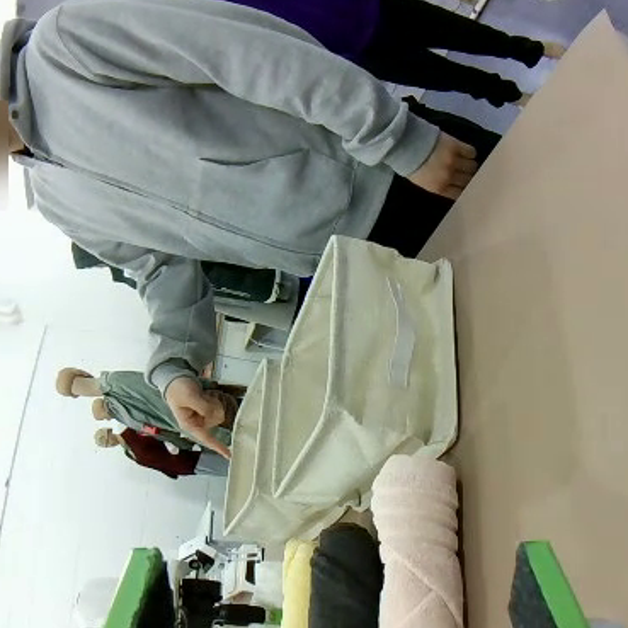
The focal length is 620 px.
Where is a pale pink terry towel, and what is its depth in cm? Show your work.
Pixel: (414, 492)
Edges: (383, 582), (462, 582)
Span in the image = 462 - 383 = 79 px
Real span ~ 6.6 cm
Depth = focal length * real span / span in the image = 620 * 6.6 / 79 = 51.8 cm
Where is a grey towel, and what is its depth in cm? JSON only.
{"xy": [346, 565], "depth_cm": 66.3}
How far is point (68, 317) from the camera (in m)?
4.649
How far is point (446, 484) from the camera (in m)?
0.534
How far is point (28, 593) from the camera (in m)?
4.044
